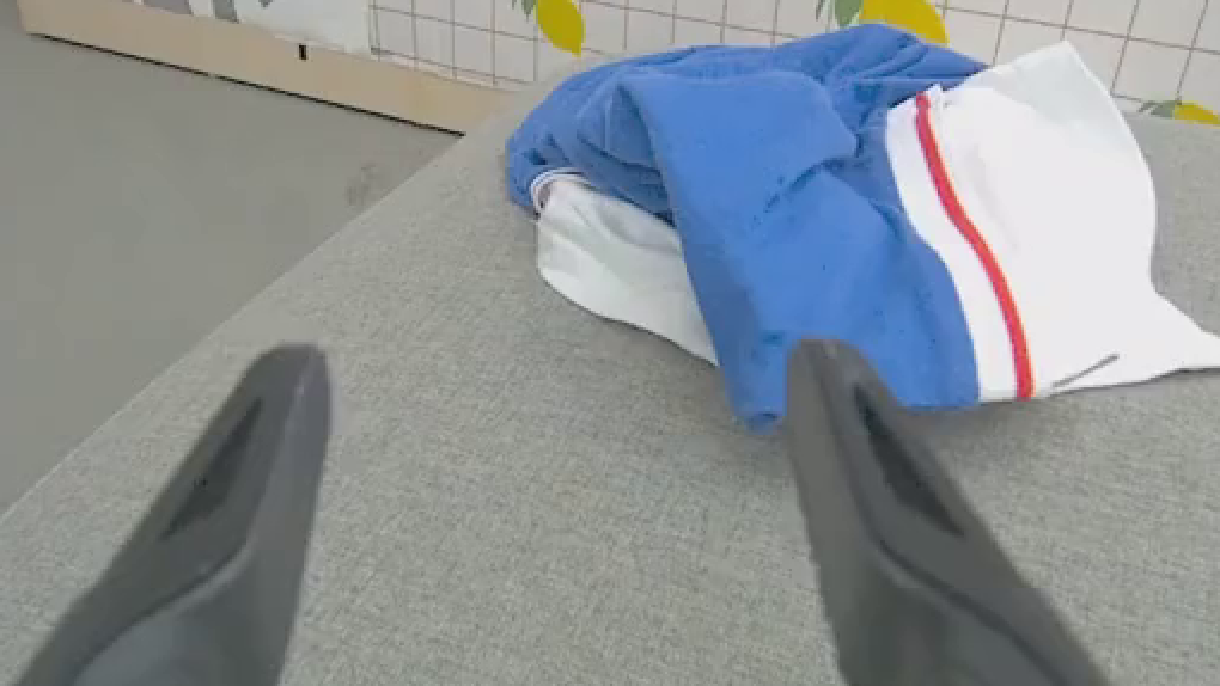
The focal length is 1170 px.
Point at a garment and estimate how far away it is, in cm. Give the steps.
Pixel: (881, 192)
Edge pixels: (542, 263), (1150, 186)
Span in pixels = √((1150 − 542)² + (263 − 186)²) = 613 px
Actual span ≈ 19.5 cm
Depth = focal length × actual span ÷ span in pixels = 1170 × 19.5 ÷ 613 = 37.2 cm
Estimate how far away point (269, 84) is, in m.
1.42
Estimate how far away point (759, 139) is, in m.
0.32
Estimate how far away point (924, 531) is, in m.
0.09
